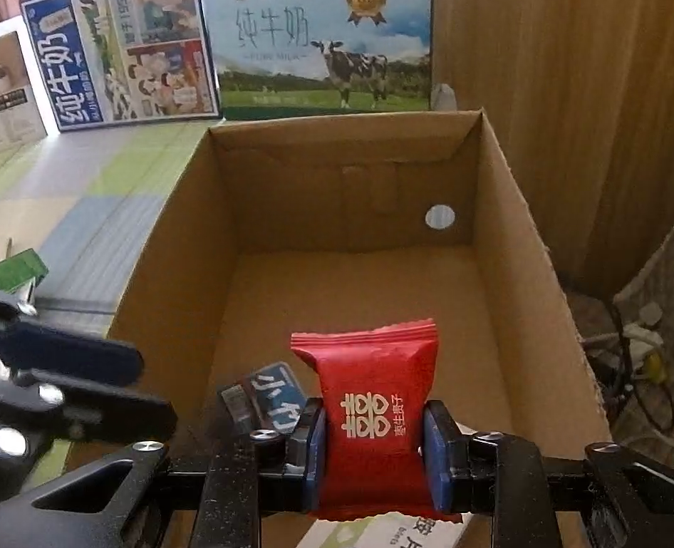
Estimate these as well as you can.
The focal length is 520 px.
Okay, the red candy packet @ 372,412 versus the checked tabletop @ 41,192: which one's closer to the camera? The red candy packet.
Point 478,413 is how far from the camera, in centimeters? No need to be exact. 33 centimeters.
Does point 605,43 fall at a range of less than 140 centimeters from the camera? Yep.
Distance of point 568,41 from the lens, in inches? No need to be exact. 25 inches.
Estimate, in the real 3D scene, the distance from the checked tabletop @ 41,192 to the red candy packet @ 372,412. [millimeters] 623 millimeters.
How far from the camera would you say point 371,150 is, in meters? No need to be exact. 0.39 meters.
